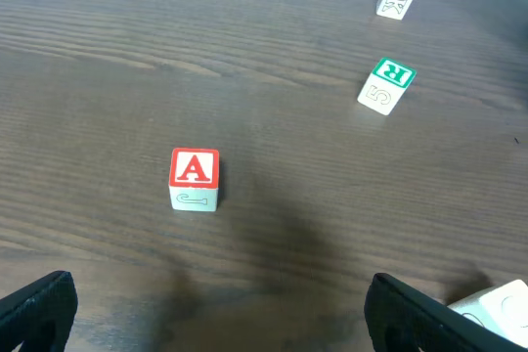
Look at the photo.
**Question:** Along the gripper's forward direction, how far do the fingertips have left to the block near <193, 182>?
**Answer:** Estimated 10.1 cm.

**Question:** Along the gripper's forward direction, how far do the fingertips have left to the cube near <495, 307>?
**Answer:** Estimated 4.4 cm.

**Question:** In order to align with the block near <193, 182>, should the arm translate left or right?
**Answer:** Left, that's it.

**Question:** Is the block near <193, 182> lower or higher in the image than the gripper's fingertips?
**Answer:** In the image, the block near <193, 182> appears higher than the gripper's fingertips.

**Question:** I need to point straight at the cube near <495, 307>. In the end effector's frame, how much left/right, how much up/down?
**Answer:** It's 14.2 cm to the right and 5.8 cm down in the gripper's frame.

